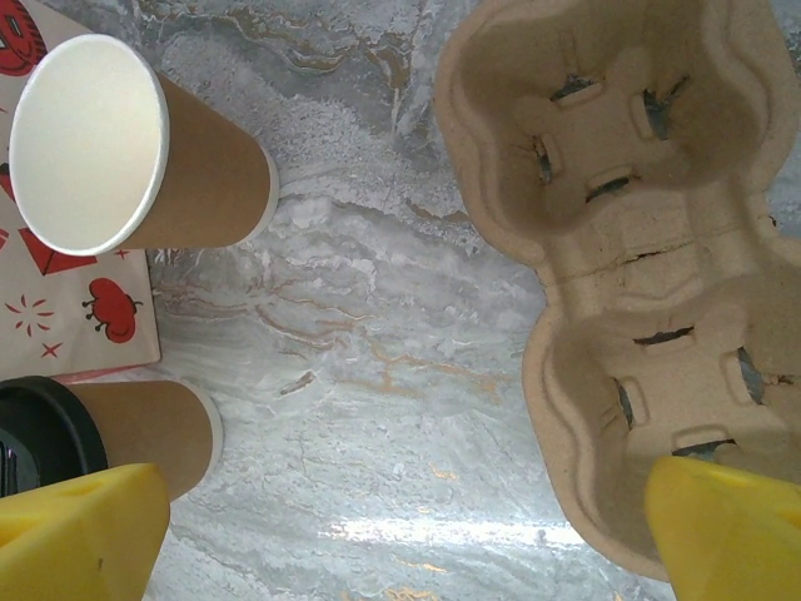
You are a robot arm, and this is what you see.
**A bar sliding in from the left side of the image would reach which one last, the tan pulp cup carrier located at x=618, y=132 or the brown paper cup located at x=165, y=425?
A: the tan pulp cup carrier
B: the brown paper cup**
A: the tan pulp cup carrier

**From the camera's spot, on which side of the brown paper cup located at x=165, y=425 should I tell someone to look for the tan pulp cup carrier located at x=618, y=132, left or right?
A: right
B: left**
A: right

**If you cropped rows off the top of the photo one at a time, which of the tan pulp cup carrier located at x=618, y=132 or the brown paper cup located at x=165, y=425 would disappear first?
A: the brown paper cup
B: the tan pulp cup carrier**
B: the tan pulp cup carrier

